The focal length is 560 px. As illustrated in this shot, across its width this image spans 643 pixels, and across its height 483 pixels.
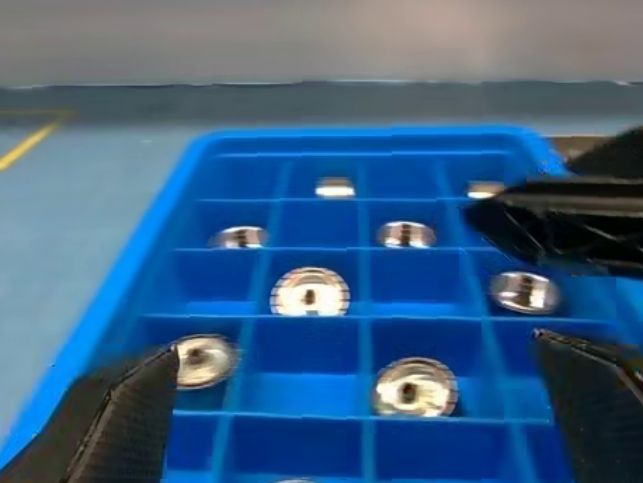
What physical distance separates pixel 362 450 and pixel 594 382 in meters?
0.15

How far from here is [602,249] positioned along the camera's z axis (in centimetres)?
16.1

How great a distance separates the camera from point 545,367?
10.2 centimetres

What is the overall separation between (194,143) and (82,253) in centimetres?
13.1

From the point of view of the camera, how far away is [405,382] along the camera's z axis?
25.4 centimetres

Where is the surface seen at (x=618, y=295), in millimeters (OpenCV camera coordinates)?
(132, 24, 249)

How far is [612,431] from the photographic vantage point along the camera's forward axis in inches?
3.10

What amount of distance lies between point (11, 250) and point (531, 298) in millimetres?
410

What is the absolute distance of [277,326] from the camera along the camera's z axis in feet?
0.93

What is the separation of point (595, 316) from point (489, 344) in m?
0.05

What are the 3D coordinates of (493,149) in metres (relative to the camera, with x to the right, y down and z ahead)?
(0.124, -0.066, 0.412)

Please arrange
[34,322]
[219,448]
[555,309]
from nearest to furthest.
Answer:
[219,448]
[555,309]
[34,322]

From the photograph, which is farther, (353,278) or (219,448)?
(353,278)

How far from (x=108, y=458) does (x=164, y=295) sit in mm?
246

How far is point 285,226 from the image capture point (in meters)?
0.39

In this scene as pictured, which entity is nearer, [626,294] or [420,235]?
[626,294]

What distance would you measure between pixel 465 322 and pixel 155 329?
15.3cm

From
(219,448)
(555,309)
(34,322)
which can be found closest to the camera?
(219,448)

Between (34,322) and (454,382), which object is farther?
(34,322)

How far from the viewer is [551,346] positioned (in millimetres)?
100

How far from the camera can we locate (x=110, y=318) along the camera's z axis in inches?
9.70

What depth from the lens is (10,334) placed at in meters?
0.37

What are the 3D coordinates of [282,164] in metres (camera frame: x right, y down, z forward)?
(-0.029, -0.058, 0.434)
